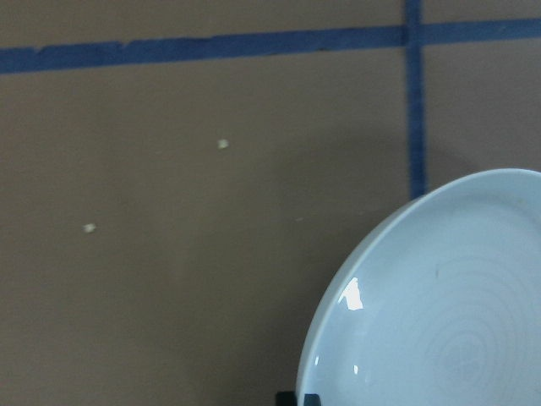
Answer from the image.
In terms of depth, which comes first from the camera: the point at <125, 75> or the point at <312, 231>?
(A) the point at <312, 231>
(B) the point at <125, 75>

(B) the point at <125, 75>

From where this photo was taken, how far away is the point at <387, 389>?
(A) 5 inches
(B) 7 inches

(B) 7 inches

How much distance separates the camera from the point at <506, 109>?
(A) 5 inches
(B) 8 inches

(B) 8 inches

